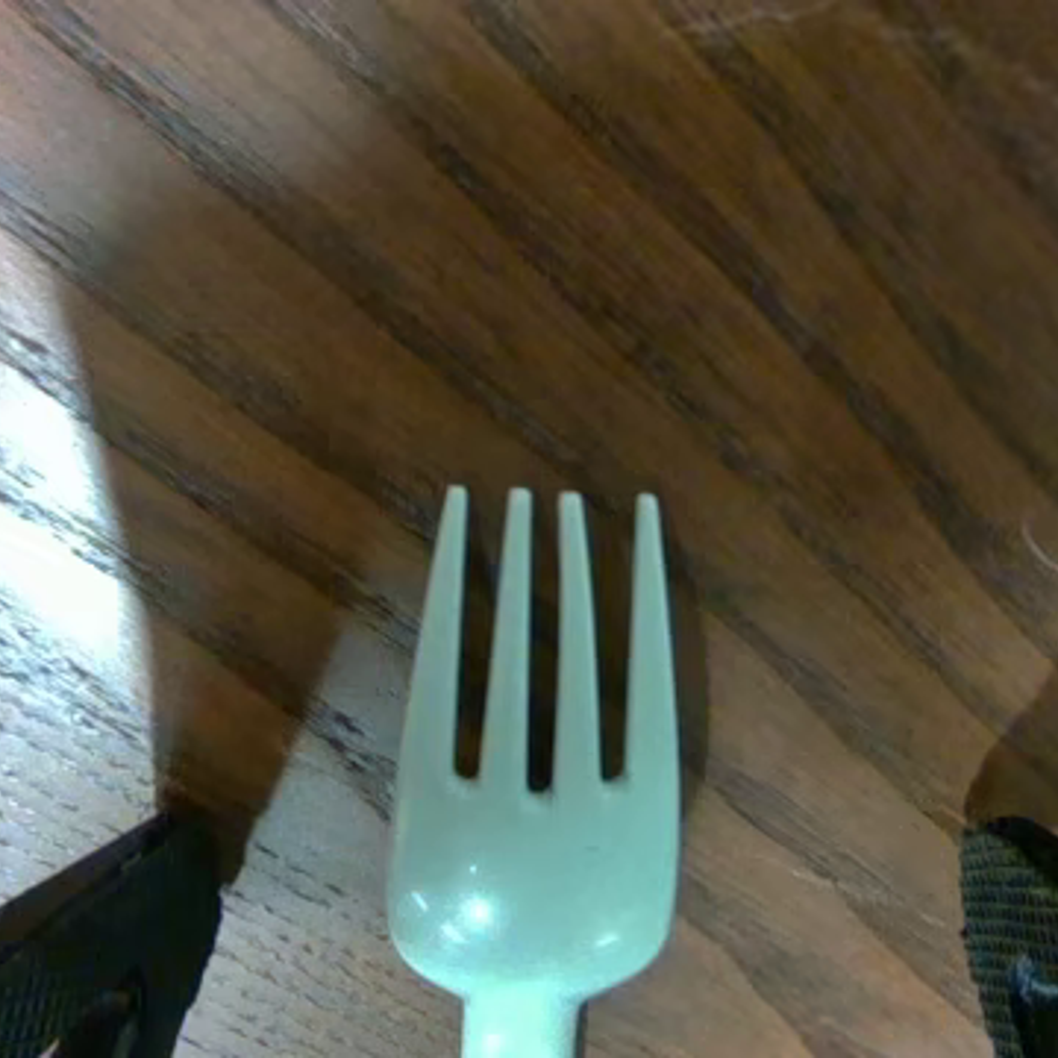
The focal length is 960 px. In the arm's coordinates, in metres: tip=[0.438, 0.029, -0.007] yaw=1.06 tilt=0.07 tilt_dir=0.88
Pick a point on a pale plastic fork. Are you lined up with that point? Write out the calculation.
Pale plastic fork: pixel (527, 871)
Spot straight below the gripper: (563, 868)
Error right in the picture ≈ -0.004 m
Error up in the picture ≈ 0.007 m
Picture right, in the arm's axes = (cos(yaw), sin(yaw)) = (cos(1.06), sin(1.06)) = (0.489, 0.872)
Picture up, in the arm's axes = (-sin(yaw), cos(yaw)) = (-0.872, 0.489)
Move = error right · picture right + error up · picture up = -0.004 · (0.489, 0.872) + 0.007 · (-0.872, 0.489) = (-0.008, 0.000) m
Goal = tip + move = (0.438, 0.029) + (-0.008, 0.000) = (0.430, 0.029) m
Distance to move = √((-0.008)² + 0.000²) = 0.008 m
Lined up (within 0.02 m)? 0.008 < 0.02, so yes
